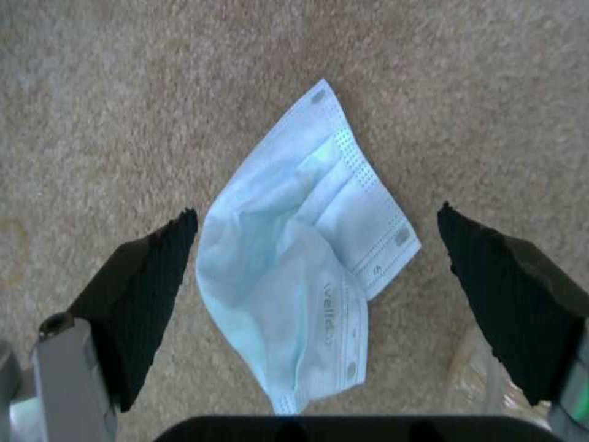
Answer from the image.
### Could you estimate how far the mask @ <306, 258> is from the camera (mm)? Tell me briefly.
151mm, roughly.

### Estimate the camera's range to pixel <435, 29>. I need it in mm. Tell me briefly.
Approximately 148mm.

### Estimate the depth separation of pixel <173, 90> relative to pixel <398, 84>. I need it in mm. Tell me briefly.
Close to 35mm.

### Find the depth of pixel <241, 135>. I need it in mm. Tell me briefly.
It's about 178mm away.

### How far away does pixel <426, 220> sit from the point where this was shot (mm)? Tell me briefly.
It's roughly 153mm from the lens.

